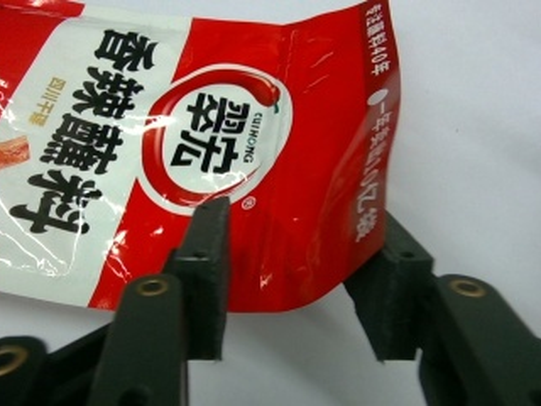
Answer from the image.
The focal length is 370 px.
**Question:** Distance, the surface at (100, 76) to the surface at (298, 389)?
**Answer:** 15.3 cm.

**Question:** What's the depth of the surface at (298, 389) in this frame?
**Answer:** 11.8 cm.

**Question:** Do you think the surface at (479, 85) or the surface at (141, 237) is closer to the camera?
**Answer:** The surface at (141, 237).

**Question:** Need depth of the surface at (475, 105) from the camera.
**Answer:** 18.0 cm.

